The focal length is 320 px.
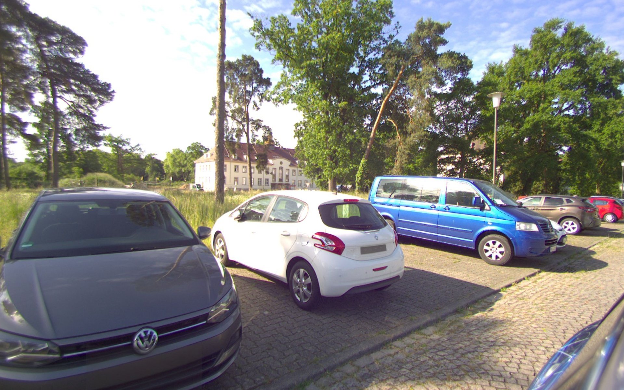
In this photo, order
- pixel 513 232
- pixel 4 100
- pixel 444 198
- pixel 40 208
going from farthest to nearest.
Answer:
pixel 4 100
pixel 444 198
pixel 513 232
pixel 40 208

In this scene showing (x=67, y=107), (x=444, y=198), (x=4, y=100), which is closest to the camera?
(x=444, y=198)

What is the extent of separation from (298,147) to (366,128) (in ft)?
107

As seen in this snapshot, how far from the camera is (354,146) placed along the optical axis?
3936 centimetres

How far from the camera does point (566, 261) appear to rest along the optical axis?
7.92 meters

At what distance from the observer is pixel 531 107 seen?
198ft

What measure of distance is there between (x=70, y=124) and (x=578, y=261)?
4807 centimetres

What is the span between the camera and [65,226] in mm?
3560

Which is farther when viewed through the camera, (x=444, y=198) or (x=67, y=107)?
(x=67, y=107)

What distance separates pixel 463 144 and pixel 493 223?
36372 mm

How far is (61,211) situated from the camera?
356cm

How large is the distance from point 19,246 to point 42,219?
1038 millimetres

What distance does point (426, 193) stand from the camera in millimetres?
8657

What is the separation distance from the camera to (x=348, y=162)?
4067 centimetres

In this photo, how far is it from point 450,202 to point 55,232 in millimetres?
7918

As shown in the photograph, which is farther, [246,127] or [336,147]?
[246,127]

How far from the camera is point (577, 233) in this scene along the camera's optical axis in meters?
13.2

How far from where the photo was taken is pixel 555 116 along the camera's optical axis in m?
43.6

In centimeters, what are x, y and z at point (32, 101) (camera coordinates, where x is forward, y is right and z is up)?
(3332, -2846, 895)

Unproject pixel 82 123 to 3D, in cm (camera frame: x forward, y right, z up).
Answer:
(3951, -2766, 799)

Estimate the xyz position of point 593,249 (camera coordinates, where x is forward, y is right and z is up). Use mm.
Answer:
(9565, 8477, -1663)

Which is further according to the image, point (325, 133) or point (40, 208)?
point (325, 133)

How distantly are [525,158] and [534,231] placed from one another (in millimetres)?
50999
